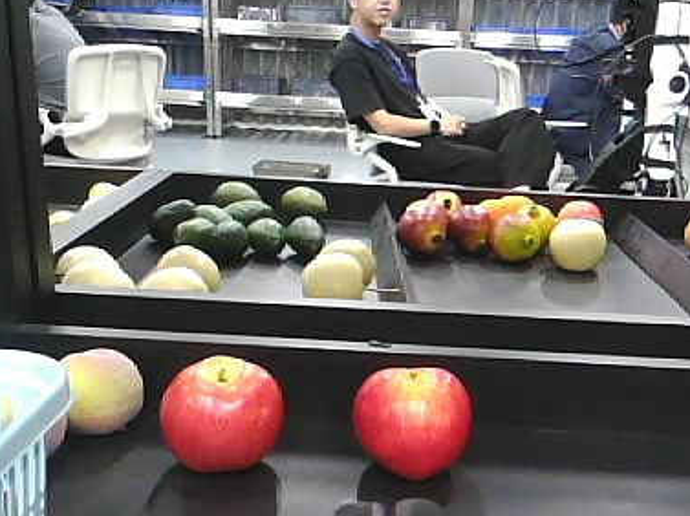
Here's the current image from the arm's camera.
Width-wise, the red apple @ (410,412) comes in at 3.8 inches.
